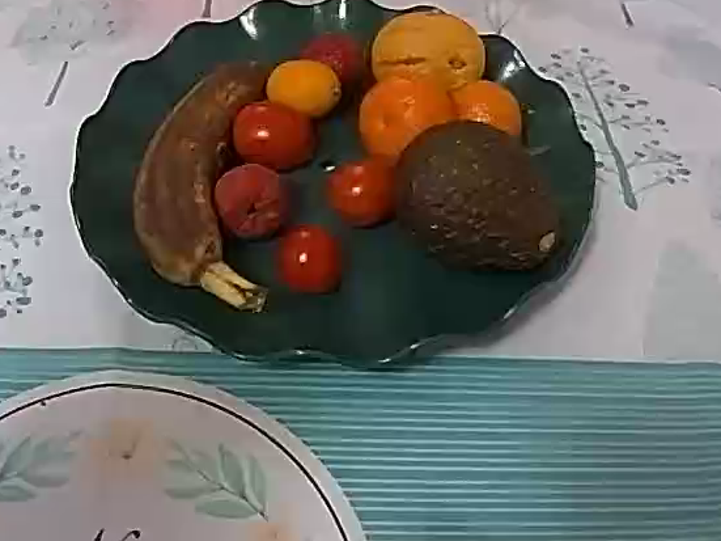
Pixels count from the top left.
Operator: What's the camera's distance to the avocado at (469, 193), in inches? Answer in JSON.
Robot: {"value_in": 11.7}
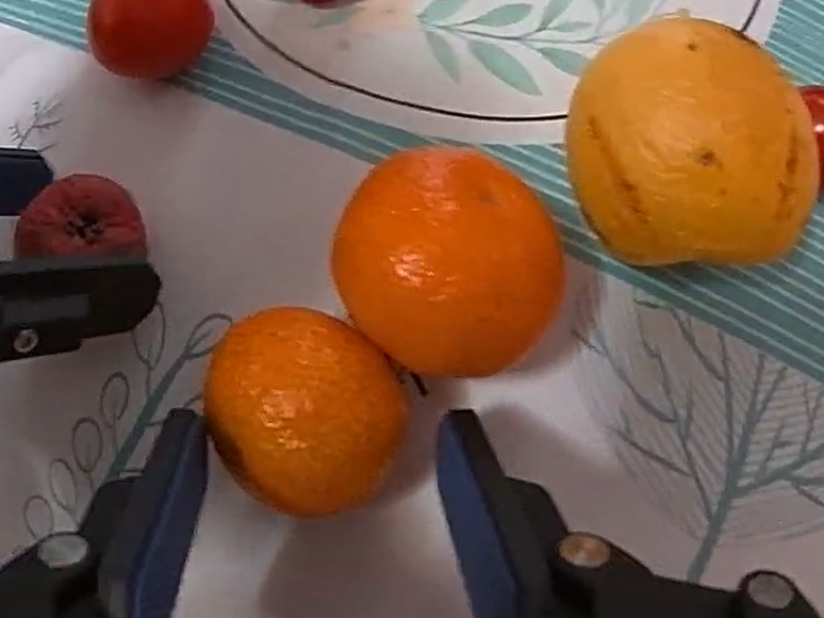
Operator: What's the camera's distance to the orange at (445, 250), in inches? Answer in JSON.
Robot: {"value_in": 4.3}
